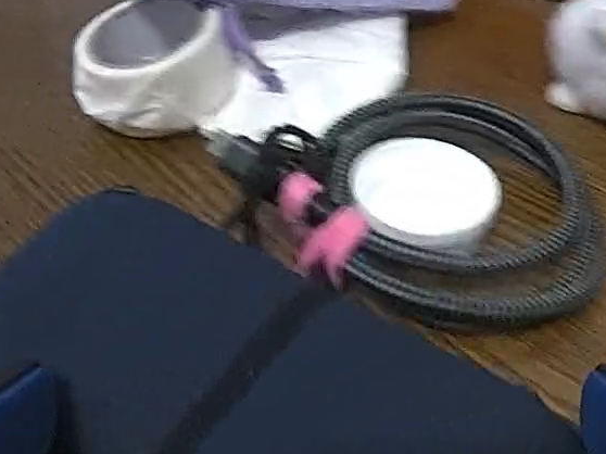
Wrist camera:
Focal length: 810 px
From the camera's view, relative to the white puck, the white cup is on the left.
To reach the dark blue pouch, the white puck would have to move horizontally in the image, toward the left.
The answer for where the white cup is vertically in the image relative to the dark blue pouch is up.
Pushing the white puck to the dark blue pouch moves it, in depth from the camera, closer
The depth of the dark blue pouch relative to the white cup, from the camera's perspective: closer.
